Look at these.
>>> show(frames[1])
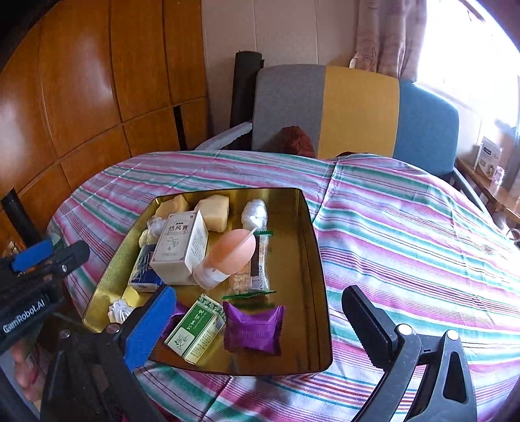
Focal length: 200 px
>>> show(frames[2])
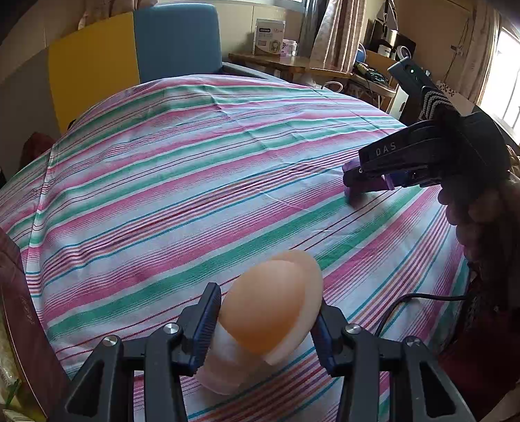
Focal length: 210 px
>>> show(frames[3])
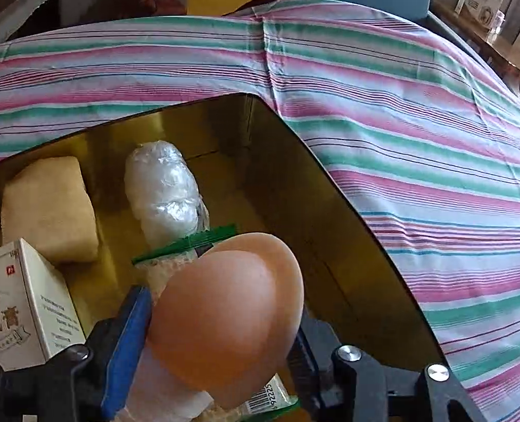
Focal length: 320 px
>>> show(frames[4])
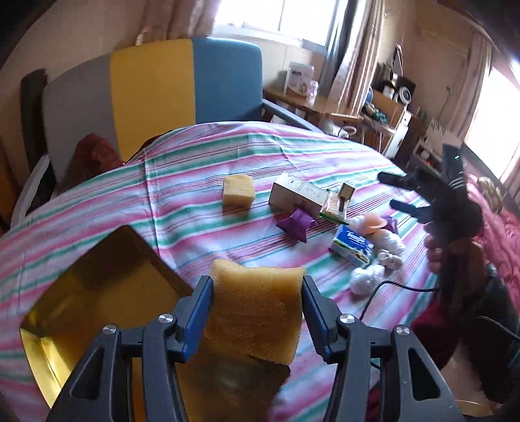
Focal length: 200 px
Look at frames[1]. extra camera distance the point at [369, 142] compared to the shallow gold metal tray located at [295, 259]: 19.8 inches
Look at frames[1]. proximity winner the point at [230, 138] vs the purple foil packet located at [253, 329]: The purple foil packet located at [253, 329]
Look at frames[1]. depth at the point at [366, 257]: 10.7 inches
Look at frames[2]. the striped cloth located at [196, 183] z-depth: 9.1 inches
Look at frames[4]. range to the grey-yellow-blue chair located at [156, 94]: 25.4 inches
